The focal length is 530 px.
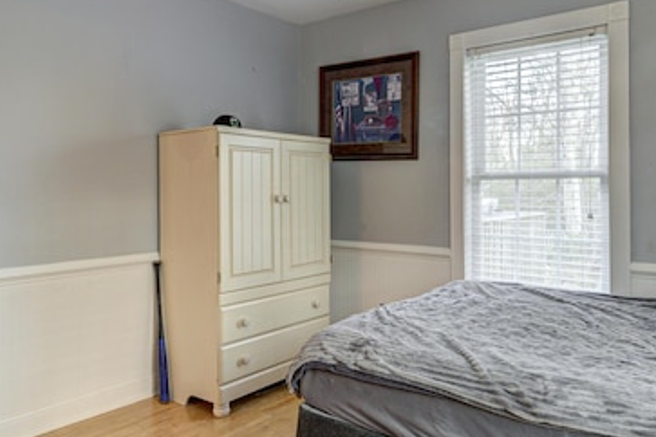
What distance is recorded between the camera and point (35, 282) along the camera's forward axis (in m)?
2.58

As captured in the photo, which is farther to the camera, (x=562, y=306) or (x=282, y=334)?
(x=282, y=334)

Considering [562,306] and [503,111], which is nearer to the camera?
[562,306]

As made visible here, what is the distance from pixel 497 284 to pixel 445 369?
134cm

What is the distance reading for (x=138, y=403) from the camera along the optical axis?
303 cm

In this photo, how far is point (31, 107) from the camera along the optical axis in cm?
256

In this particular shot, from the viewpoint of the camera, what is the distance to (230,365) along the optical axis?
2.91 meters

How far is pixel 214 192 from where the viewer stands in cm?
286

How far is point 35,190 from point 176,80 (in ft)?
3.57

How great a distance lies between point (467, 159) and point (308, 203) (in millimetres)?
1021

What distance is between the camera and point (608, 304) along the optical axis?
97.2 inches

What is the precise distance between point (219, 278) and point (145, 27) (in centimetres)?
152

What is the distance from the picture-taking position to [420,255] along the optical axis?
354cm

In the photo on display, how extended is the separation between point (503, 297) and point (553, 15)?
1.61 m

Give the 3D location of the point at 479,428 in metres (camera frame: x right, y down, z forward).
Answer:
(0.42, 0.59, 1.51)

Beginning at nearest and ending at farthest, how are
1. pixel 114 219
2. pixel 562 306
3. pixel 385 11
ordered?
pixel 562 306, pixel 114 219, pixel 385 11

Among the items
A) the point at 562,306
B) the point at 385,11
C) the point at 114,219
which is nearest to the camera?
the point at 562,306

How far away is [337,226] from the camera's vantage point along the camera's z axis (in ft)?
13.0

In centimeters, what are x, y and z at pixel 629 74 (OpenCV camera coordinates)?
(154, -74, 281)

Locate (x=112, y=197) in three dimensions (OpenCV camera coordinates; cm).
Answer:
(-119, -11, 290)

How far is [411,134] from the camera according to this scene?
356cm

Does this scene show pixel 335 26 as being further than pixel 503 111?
Yes

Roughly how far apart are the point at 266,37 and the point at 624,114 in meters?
2.36
